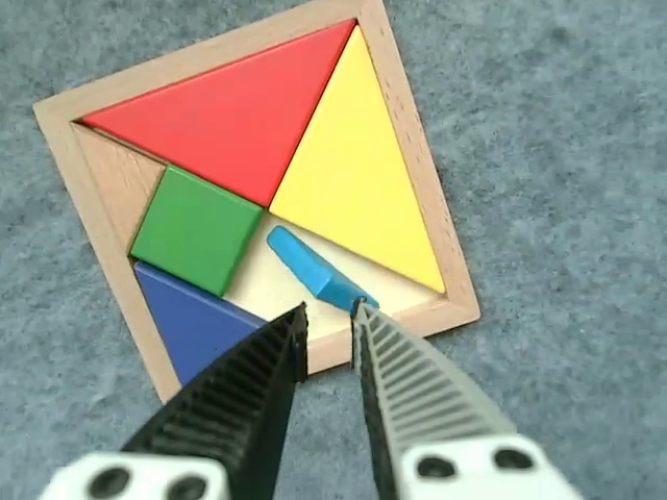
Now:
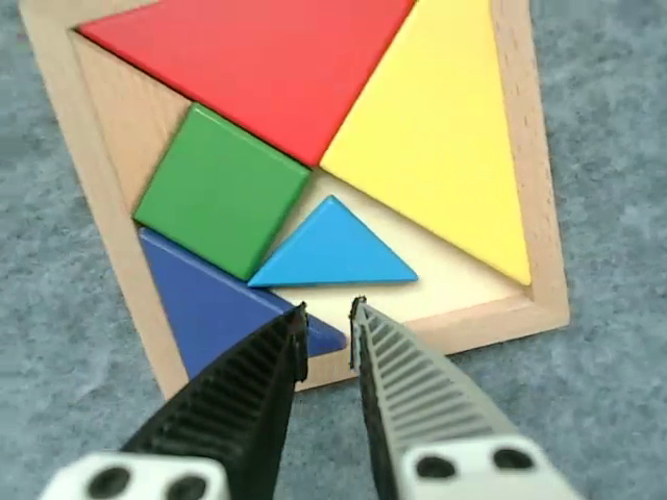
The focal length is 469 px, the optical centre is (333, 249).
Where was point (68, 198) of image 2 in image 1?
[77, 245]
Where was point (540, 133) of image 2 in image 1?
[430, 168]
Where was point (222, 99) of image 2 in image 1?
[189, 161]
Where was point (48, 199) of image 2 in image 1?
[61, 247]
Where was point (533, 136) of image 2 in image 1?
[427, 172]
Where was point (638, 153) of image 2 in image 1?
[514, 179]
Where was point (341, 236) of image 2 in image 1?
[289, 259]
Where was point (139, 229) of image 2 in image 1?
[134, 264]
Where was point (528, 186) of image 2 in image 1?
[429, 210]
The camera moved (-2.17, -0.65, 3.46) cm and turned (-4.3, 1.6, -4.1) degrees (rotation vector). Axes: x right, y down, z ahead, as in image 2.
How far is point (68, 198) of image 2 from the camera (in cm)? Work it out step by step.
Match in image 1: (77, 245)
Lens distortion: small
With the camera's turn undone = (77, 245) rotated by (4.3, -1.6, 4.1) degrees = (61, 190)
Parallax in y = 190 − 198 = -8 px, too small to triangulate
Depth by eye ≈ 13.6 cm
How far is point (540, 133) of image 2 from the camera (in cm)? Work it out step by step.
Match in image 1: (430, 168)
Lens distortion: small
With the camera's turn undone = (430, 168) rotated by (4.3, -1.6, 4.1) degrees = (425, 139)
Parallax in x = 425 − 540 = -115 px
Pixels from centre = 425 − 333 = 92 px
Depth = (focal length × move right − pixels from centre × move ahead) / parallax = (469 × (-2.17) − 92 × 3.46) / (-115) = (-1017.73 − 318.32) / (-115) = -1336.05 / (-115) = 11.6 cm
